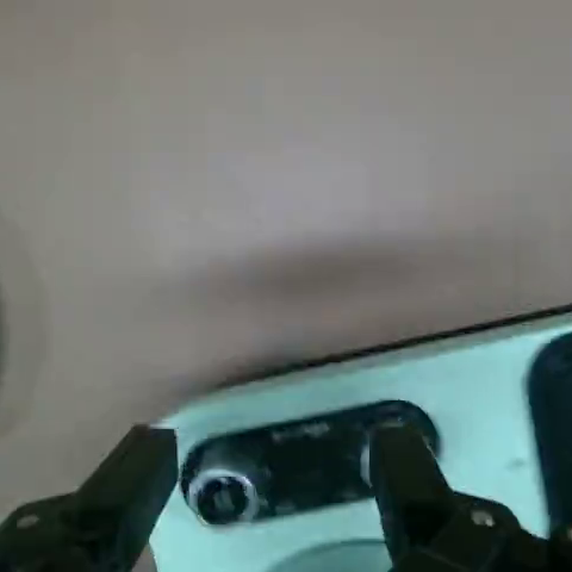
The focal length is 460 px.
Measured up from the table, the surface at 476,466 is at 6cm.
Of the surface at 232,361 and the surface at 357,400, the surface at 357,400 is higher.
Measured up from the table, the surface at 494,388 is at 6cm.
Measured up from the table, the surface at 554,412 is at 6cm.
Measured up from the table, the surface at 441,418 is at 6cm.
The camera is 28cm above the table.
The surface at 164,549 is 5cm above the table.
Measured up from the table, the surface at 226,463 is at 7cm.
